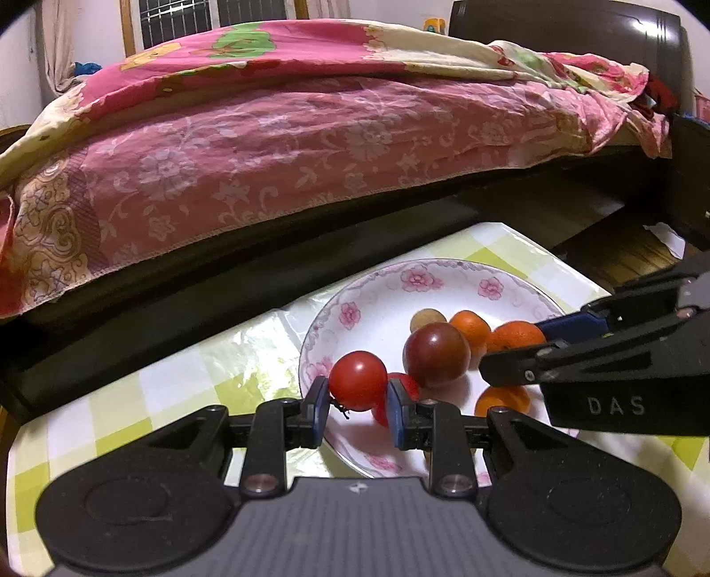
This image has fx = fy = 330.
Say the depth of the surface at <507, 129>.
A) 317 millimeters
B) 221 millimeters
A)

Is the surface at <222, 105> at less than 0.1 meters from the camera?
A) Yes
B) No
B)

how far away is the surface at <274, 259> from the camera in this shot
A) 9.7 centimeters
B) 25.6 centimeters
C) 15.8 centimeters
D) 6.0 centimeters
B)

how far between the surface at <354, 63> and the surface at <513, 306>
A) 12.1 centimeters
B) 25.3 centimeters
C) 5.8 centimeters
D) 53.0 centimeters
B)

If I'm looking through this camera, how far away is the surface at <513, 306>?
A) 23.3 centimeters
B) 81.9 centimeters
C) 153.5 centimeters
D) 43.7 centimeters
A)

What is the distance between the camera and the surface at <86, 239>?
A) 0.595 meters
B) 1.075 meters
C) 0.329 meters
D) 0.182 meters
D)

